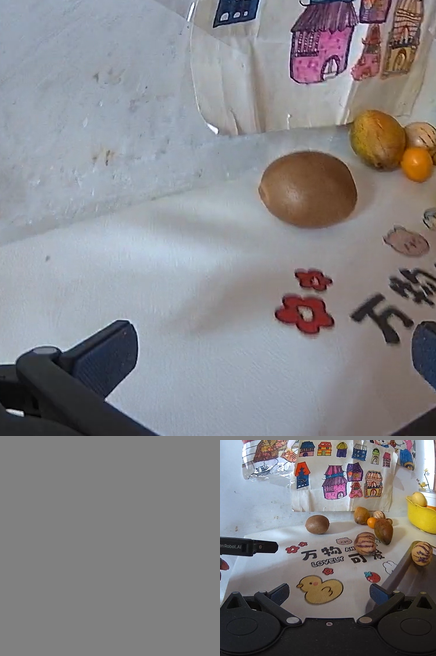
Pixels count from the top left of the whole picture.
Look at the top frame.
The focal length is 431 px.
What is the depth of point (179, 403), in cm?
16.0
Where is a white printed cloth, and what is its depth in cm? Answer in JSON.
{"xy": [166, 283], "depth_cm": 21.9}
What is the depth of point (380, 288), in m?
0.255
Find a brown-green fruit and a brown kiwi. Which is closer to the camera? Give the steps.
Brown-green fruit: pixel (377, 139), depth ≈ 39.2 cm
Brown kiwi: pixel (309, 190), depth ≈ 27.1 cm
Comparison: 27.1 < 39.2
Answer: brown kiwi
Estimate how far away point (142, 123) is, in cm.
25.5
